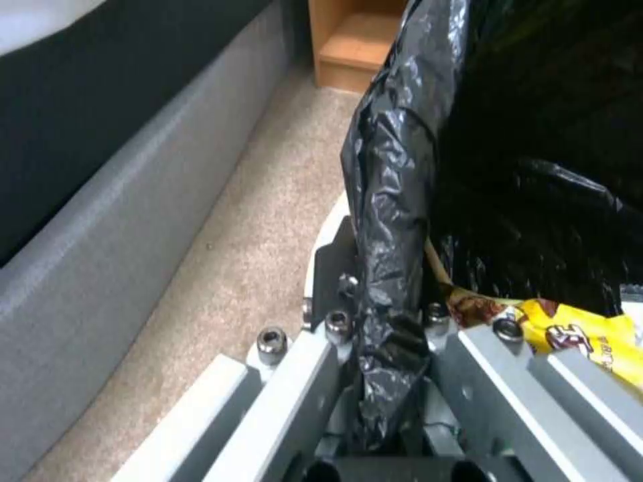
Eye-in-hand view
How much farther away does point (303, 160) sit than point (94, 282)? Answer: Estimated 24.0 centimeters.
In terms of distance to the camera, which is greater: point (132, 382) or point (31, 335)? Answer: I think point (132, 382).
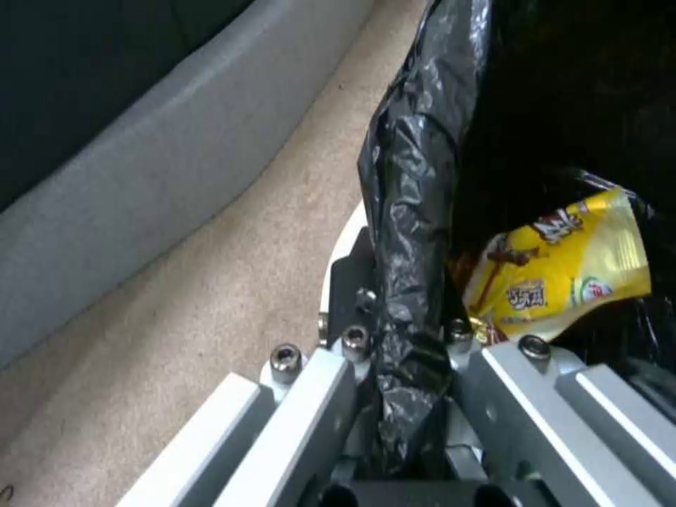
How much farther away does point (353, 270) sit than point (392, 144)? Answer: Estimated 2.6 centimeters.
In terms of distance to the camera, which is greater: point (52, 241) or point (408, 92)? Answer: I think point (52, 241).
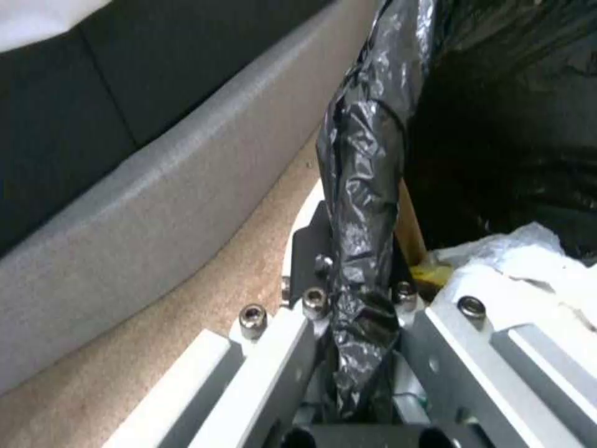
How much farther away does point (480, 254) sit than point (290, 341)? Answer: Estimated 11.5 centimeters.
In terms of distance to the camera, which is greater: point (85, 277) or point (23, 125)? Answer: I think point (85, 277).
